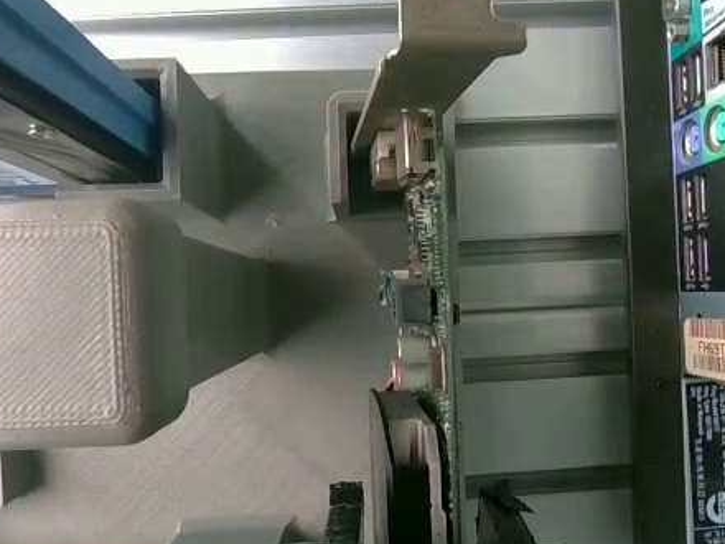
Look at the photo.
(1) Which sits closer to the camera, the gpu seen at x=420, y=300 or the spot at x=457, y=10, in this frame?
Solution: The spot at x=457, y=10, I think.
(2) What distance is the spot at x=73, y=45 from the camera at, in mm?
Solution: Looks like 132 millimeters.
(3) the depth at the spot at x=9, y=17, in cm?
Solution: Close to 10.8 centimeters.
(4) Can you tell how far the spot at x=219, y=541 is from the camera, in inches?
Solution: I'd say 8.0 inches.
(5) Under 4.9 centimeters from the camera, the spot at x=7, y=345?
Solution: Nope
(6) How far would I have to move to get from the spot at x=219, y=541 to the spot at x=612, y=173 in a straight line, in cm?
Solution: Around 17.6 centimeters, point to point.
